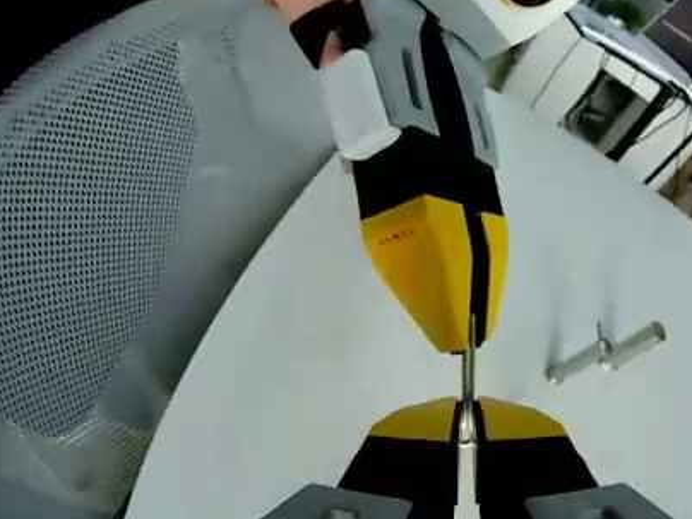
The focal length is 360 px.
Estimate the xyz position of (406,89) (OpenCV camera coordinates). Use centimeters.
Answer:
(1.6, -5.1, 10.0)

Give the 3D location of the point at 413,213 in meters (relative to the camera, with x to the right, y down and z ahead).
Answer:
(0.018, -0.013, 0.098)

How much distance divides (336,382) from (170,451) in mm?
118

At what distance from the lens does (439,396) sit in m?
0.224

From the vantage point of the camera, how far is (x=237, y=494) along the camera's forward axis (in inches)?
6.77

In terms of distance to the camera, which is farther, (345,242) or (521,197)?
(521,197)

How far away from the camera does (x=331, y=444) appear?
19.8cm

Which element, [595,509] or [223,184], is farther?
[223,184]

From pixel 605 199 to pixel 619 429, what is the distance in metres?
0.318

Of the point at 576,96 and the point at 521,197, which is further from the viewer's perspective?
the point at 576,96

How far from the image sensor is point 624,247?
34.6cm

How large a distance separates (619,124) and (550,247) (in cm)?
210.1

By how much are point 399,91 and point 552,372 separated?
24.0cm

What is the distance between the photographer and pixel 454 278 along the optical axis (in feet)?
0.327

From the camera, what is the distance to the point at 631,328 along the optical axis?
0.280 metres

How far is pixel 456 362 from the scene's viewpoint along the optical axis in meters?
0.240

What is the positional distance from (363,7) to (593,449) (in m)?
0.316

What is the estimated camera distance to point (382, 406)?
216 millimetres

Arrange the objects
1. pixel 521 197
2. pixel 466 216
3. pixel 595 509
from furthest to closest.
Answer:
1. pixel 521 197
2. pixel 466 216
3. pixel 595 509

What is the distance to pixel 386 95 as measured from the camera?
95 mm

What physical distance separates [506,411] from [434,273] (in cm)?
4.6

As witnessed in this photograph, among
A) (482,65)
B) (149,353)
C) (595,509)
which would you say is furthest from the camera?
(149,353)

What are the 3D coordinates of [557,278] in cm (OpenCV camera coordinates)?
(19.6, 2.0, 29.8)
